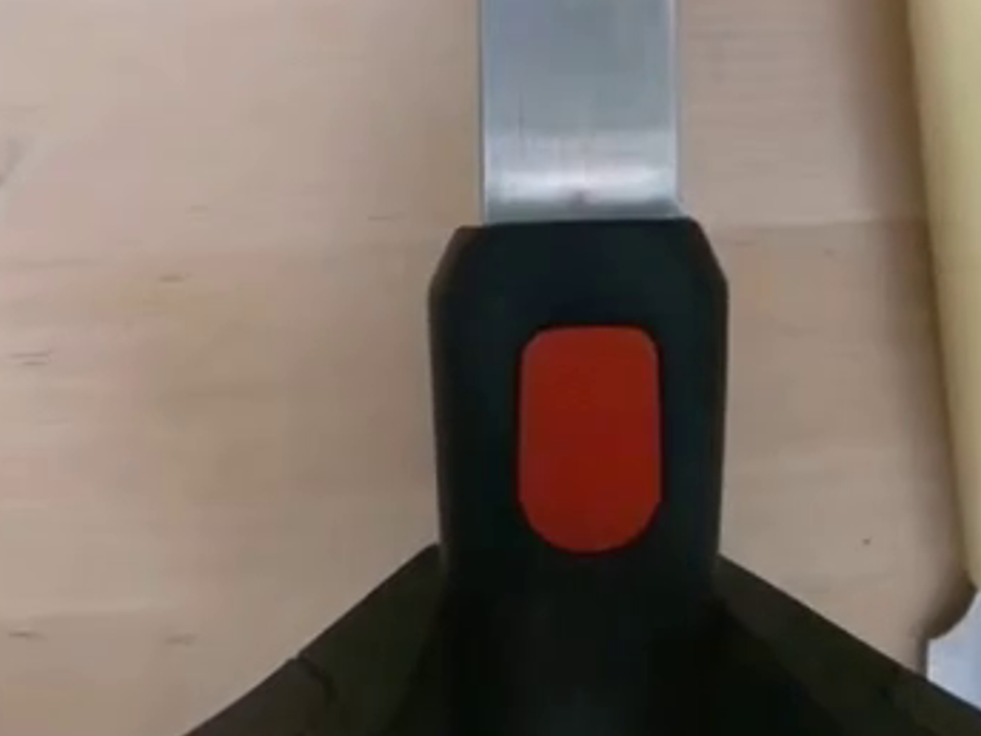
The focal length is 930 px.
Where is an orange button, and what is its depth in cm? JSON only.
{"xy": [591, 412], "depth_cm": 7.9}
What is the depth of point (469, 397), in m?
0.080
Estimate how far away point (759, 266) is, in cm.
11.5
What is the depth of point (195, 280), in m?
0.113
